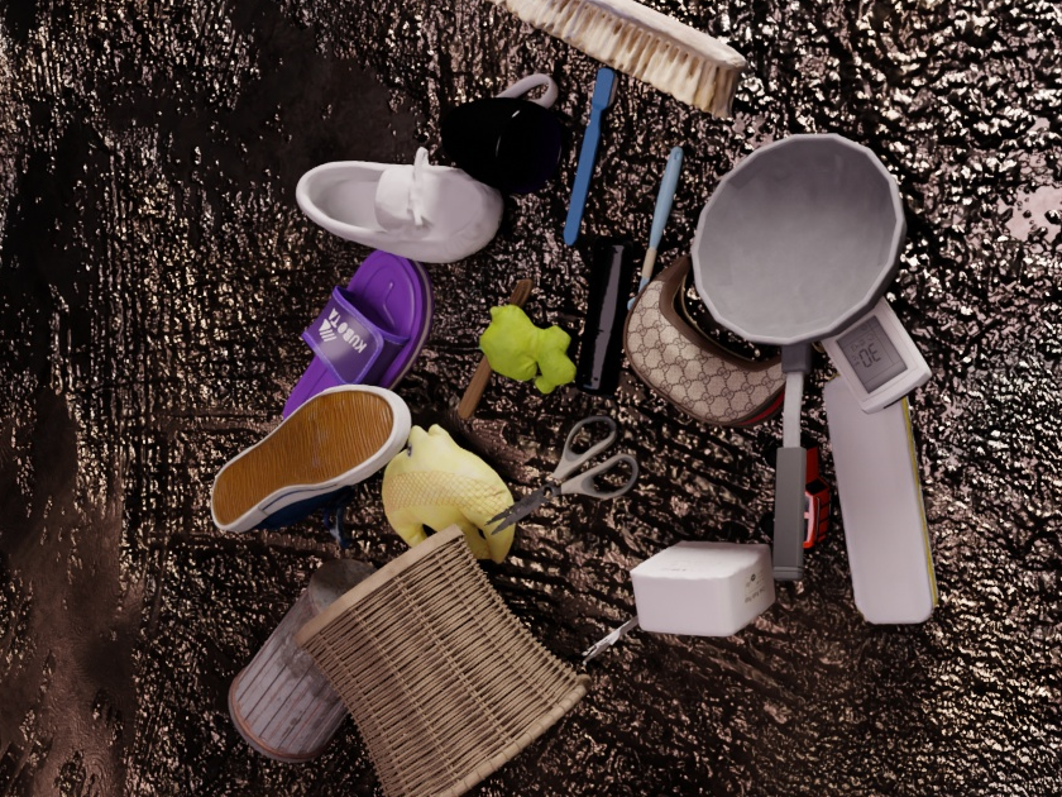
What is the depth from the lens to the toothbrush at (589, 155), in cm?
107.9
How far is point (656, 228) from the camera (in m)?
1.036
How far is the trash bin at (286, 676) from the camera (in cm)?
127.1
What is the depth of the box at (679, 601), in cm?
102.9
